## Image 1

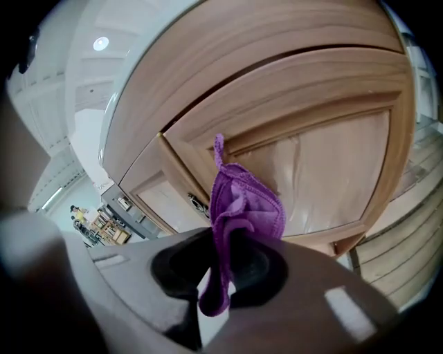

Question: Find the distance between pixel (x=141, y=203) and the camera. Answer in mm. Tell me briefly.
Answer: Around 257 millimetres.

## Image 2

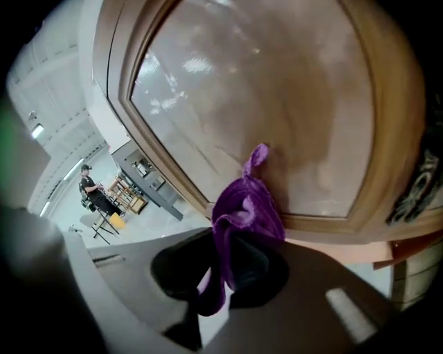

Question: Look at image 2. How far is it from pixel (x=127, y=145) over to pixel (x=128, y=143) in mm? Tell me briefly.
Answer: Somewhere around 11 millimetres.

